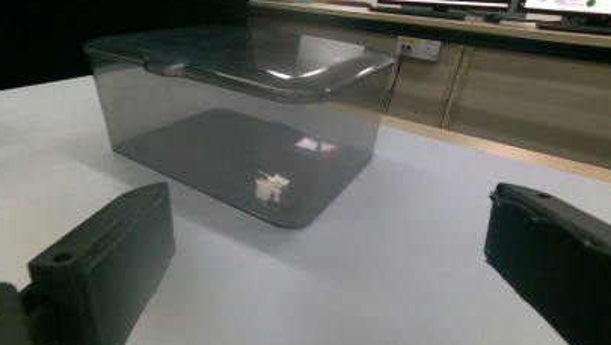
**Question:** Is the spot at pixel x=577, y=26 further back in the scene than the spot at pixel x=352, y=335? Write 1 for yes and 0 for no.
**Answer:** 1

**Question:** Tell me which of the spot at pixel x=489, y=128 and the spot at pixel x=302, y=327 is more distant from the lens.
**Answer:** spot at pixel x=489, y=128

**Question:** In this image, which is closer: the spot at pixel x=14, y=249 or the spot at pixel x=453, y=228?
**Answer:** spot at pixel x=14, y=249

